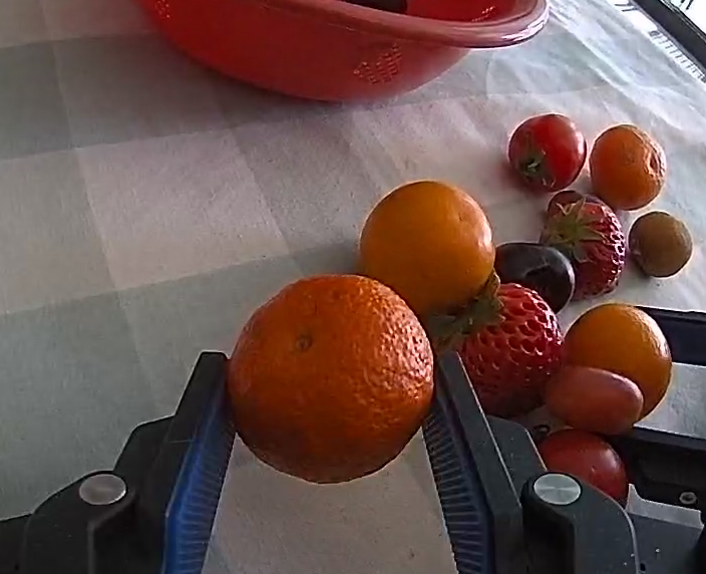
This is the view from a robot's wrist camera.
Measured from the camera, the surface at (x=619, y=532) is 0.07m away.
Depth-wise, of the surface at (x=6, y=487) and the surface at (x=478, y=84), the nearer is the surface at (x=6, y=487).
Weighing the surface at (x=243, y=269) against the surface at (x=295, y=166) for camera distance, the nearer is the surface at (x=243, y=269).
